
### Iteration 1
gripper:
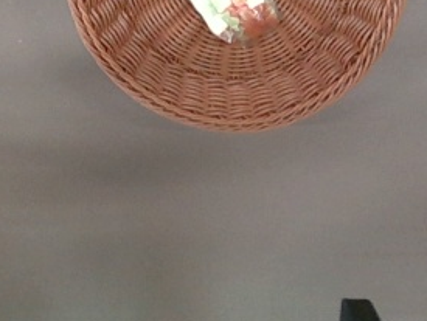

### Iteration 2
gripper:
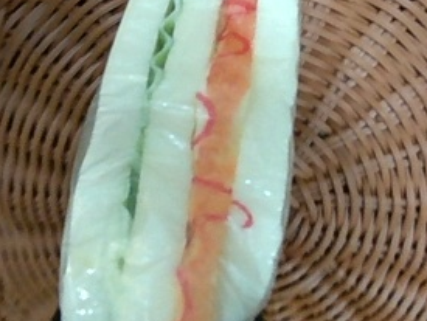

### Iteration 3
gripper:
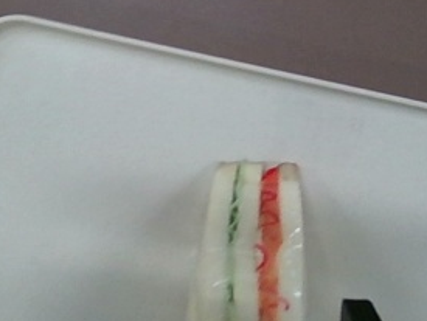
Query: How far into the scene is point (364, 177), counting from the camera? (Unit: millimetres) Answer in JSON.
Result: {"estimate_mm": 354}
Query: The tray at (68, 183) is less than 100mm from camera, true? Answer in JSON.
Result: {"estimate": false}
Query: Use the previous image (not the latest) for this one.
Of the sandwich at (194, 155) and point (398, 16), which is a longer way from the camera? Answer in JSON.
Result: {"estimate": "point (398, 16)"}
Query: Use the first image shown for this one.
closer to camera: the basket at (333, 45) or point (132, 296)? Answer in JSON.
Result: {"estimate": "basket at (333, 45)"}
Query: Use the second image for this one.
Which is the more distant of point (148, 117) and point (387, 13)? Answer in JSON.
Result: {"estimate": "point (387, 13)"}
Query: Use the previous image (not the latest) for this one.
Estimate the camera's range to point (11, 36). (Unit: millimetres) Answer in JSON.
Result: {"estimate_mm": 221}
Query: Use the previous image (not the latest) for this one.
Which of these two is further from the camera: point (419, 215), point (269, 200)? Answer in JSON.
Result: {"estimate": "point (419, 215)"}
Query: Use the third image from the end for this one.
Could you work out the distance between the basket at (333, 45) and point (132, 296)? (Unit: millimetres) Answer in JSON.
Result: {"estimate_mm": 362}
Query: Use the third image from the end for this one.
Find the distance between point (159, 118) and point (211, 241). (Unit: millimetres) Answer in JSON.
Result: {"estimate_mm": 151}
